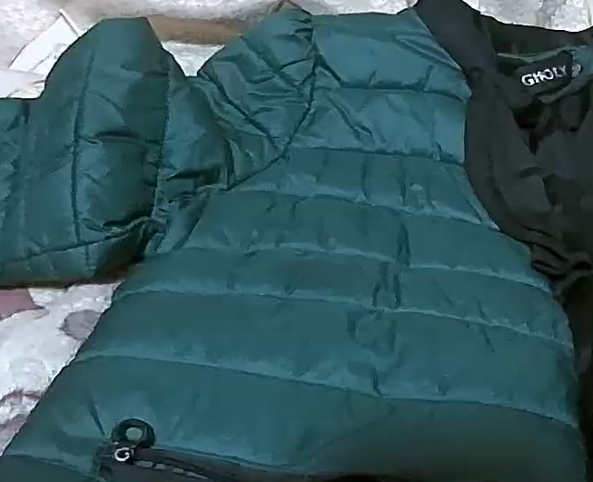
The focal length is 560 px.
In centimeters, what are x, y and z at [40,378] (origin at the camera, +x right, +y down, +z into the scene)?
(-11.4, 5.7, 22.3)

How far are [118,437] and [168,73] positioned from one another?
0.740 ft

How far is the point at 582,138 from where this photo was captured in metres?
0.337

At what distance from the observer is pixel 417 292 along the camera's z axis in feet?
0.799

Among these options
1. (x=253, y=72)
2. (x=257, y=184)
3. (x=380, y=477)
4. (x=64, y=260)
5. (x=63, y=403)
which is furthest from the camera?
(x=253, y=72)

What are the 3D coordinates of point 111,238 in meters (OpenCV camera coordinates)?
(-0.095, -0.004, 0.277)

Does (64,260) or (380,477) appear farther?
(64,260)

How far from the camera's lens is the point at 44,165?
0.289 m

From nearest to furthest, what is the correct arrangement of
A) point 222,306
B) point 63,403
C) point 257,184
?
point 63,403
point 222,306
point 257,184

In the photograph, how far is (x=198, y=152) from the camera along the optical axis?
0.311 metres

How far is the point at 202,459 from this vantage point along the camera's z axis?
0.169 metres

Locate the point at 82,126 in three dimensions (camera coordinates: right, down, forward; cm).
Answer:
(-11.7, -6.6, 28.9)

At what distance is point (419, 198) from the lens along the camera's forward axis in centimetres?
31.9

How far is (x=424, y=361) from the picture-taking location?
204mm

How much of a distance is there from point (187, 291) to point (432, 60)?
0.231 metres

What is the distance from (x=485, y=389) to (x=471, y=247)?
110 mm

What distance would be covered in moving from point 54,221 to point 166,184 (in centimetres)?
6.6

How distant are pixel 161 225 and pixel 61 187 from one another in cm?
5.9

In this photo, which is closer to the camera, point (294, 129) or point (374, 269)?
point (374, 269)

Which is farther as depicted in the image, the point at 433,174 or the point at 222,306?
the point at 433,174

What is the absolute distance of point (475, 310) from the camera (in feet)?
0.758

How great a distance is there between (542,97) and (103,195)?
11.11 inches

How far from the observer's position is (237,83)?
380 millimetres
